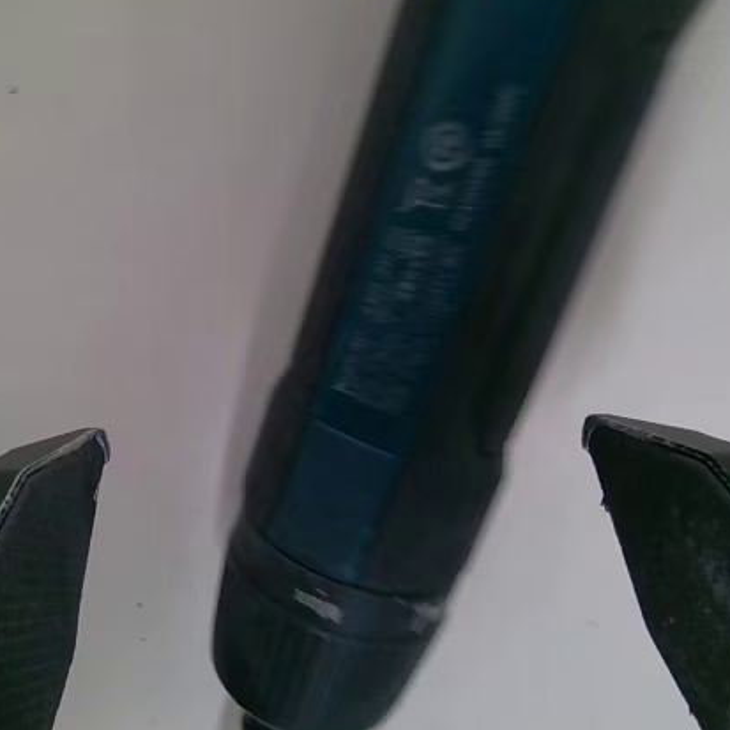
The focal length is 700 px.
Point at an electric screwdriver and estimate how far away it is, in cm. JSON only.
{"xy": [517, 85], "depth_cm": 8.4}
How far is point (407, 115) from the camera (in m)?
0.09
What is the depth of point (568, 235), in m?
0.09
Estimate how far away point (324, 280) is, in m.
0.10
